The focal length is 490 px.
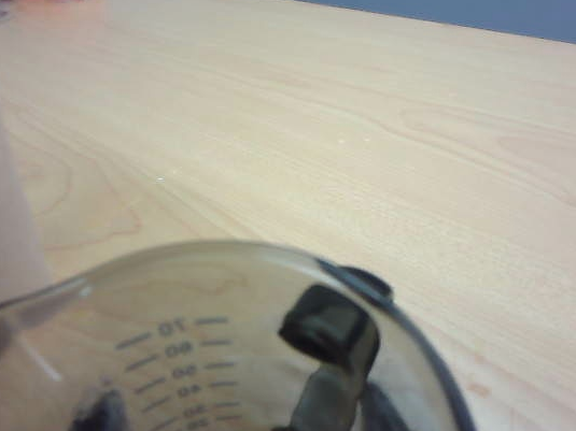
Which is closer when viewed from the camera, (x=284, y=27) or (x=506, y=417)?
(x=506, y=417)

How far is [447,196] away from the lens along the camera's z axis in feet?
0.83

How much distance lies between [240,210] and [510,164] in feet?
0.50

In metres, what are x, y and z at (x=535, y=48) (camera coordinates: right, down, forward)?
(0.208, -0.140, 0.410)

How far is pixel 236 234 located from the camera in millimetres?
239

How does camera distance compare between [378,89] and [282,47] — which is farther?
[282,47]

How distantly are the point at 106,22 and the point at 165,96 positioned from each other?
24.6 centimetres

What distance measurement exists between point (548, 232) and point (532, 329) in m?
0.06

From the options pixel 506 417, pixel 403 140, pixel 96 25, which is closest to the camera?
pixel 506 417

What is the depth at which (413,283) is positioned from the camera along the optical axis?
0.21 meters

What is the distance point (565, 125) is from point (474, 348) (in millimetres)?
195

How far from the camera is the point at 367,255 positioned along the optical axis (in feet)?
0.72

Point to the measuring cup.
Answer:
(222, 372)

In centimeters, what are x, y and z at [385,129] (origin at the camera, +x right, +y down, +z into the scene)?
(6.3, -5.6, 31.5)

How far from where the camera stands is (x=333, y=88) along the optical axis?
0.37m

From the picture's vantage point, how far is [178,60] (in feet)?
1.45

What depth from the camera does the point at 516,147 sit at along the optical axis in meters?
0.29

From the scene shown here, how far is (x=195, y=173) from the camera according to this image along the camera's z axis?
0.939 ft
